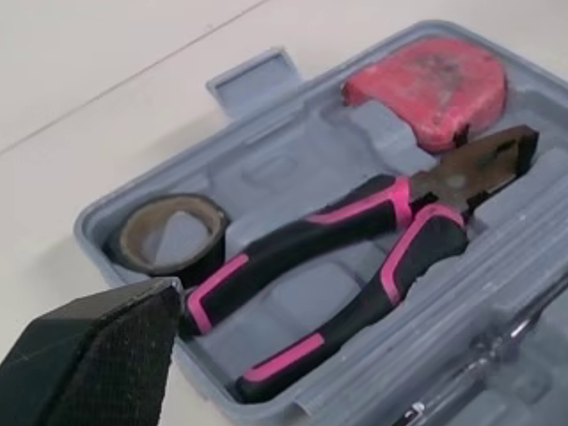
The camera depth at pixel (416, 249) is 24.3 cm.
Between pixel (382, 387) and pixel (535, 100), the one that lies farther from the camera is pixel (535, 100).
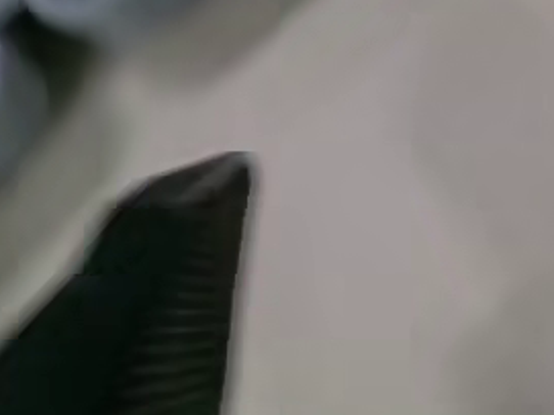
The camera depth at pixel (215, 193) is 8.8 cm.
Between pixel (348, 74) and pixel (540, 344), the one that lies farther from the camera is pixel (348, 74).
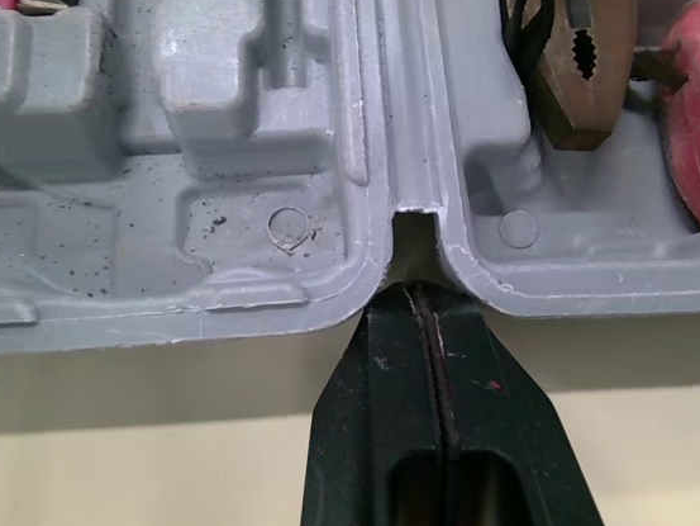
The camera depth at pixel (385, 213) is 8.2 cm.
Between pixel (584, 62) and pixel (519, 389), the one that lies farther from the camera is pixel (584, 62).
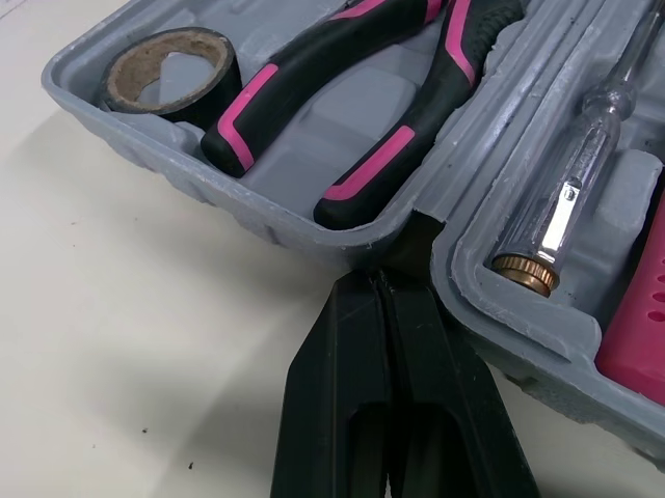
The camera depth at pixel (384, 35) is 13.0 cm.
Between pixel (270, 259) and pixel (449, 291), the one that lies farther from the camera is pixel (270, 259).
